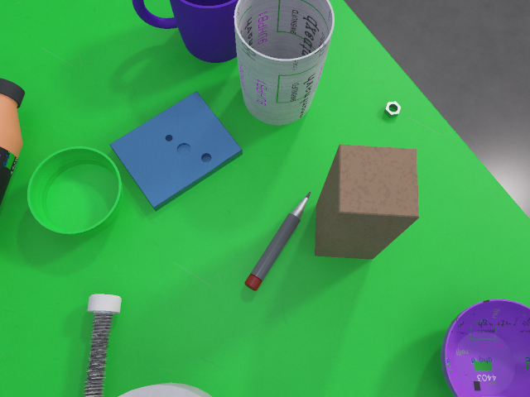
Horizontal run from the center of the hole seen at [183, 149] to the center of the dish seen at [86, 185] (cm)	9.5
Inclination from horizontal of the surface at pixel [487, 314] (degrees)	53
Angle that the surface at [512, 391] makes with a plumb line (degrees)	50
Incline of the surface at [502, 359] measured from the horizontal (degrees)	0
